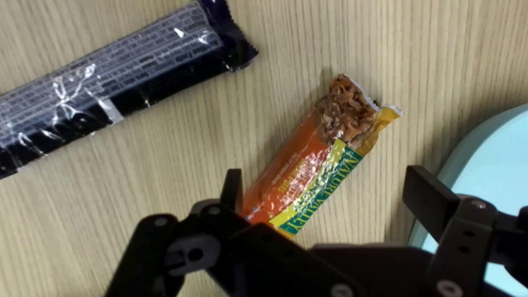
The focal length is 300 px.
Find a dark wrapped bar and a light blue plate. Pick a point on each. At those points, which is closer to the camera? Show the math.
Dark wrapped bar: at (111, 78), depth ~ 15.5 cm
Light blue plate: at (458, 161), depth ~ 19.3 cm
Depths: 15.5 < 19.3
Answer: dark wrapped bar
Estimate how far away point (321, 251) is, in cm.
9.6
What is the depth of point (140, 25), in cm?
16.4
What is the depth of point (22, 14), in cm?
15.7
